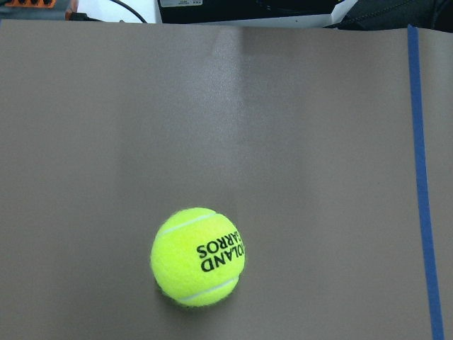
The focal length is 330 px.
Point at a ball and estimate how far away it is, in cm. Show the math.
Location: (197, 258)
Opposite edges: (178, 302), (215, 212)
Size in pixels = √((215 - 178)² + (302 - 212)²) = 97 px
Physical size ≈ 6.7 cm
Depth = focal length × physical size / size in pixels = 330 × 6.7 / 97 = 22.8 cm
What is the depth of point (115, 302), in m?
0.27
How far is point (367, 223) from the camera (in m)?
0.29
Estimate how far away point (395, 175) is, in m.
0.30
